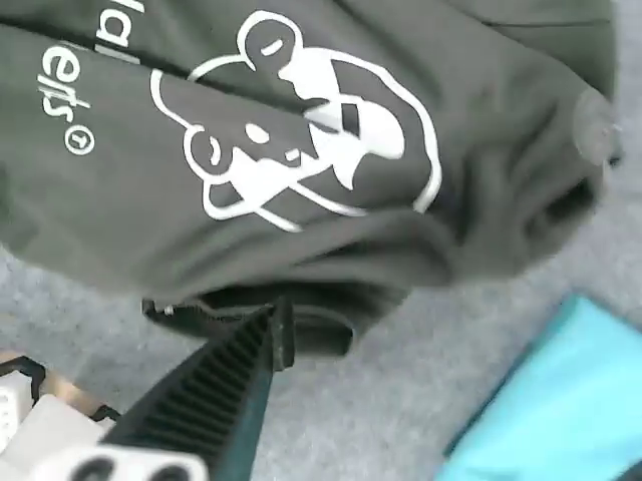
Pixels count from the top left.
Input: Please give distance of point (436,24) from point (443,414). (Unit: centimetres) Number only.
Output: 23
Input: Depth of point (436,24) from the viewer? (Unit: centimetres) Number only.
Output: 22
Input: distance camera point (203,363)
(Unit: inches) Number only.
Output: 4
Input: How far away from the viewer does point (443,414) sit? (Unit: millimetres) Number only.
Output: 297
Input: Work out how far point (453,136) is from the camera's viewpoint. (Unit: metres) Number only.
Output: 0.23
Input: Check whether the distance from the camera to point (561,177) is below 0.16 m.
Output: no
